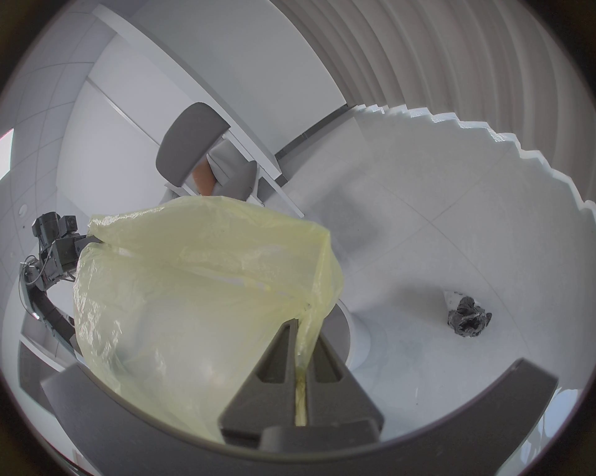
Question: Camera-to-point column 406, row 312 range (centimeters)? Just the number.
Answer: 39.2

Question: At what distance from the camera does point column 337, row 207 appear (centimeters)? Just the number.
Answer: 81.4

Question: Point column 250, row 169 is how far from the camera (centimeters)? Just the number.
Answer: 53.1

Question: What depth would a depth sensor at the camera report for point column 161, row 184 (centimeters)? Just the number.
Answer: 162.8

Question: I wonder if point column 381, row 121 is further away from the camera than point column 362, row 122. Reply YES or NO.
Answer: NO

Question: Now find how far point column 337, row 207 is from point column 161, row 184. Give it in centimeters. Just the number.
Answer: 219.2

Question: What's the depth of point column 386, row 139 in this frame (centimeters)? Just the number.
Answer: 88.4

